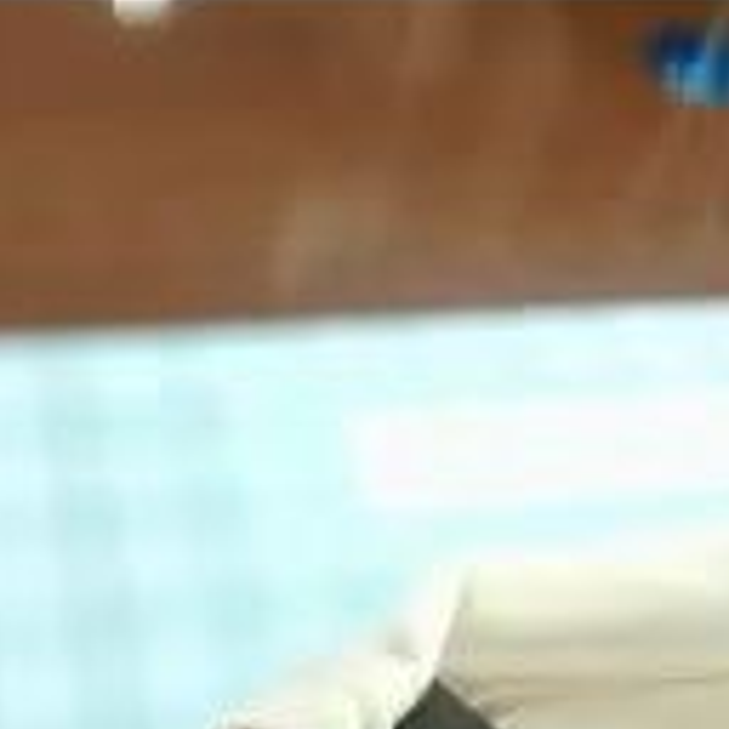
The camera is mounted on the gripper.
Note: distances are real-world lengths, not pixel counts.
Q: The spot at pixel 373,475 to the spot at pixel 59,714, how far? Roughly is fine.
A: About 25 centimetres.
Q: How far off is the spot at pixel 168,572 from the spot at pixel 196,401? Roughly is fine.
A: About 13 centimetres.
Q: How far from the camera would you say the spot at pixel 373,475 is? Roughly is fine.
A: About 86 centimetres.
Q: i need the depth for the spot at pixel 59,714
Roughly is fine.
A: About 70 centimetres.
